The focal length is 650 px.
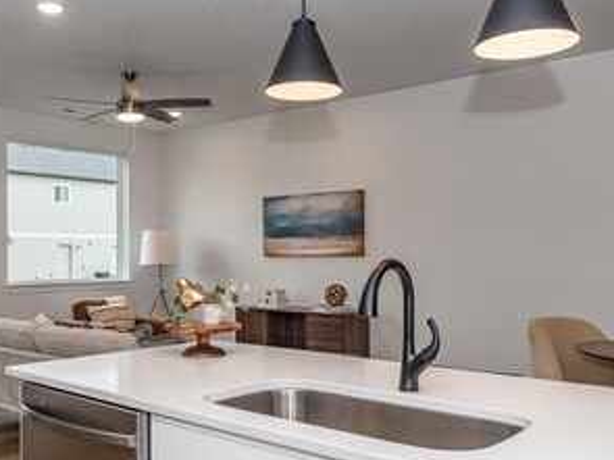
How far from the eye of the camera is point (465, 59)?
5.09m

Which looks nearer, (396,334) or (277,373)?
(277,373)

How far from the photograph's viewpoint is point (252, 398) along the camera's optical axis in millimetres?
1944

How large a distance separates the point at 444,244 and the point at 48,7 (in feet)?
11.8

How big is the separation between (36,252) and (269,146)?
8.87 ft

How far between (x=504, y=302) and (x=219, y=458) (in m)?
4.20

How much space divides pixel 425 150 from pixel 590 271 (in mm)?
1683

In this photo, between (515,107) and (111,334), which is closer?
(111,334)

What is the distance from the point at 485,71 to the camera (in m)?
5.46

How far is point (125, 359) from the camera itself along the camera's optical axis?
2.34 metres

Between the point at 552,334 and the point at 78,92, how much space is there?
14.3 feet

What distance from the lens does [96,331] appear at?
13.5ft

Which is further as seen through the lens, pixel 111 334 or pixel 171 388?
pixel 111 334

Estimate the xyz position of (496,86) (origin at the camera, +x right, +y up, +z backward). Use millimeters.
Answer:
(1497, 1142, -5458)

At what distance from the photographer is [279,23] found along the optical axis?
4207 mm

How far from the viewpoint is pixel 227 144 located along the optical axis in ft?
23.8

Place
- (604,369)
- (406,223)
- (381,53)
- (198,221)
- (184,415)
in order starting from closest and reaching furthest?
(184,415)
(604,369)
(381,53)
(406,223)
(198,221)

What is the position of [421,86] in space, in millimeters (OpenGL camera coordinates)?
(972, 1237, -5852)

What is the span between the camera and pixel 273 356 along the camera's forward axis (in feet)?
8.08

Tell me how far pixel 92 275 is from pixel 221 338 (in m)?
2.67

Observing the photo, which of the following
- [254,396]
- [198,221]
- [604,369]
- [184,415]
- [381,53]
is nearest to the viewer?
[184,415]

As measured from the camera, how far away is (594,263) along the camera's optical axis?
4.92 meters

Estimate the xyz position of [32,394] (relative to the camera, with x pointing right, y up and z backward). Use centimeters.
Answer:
(-90, -54, -205)
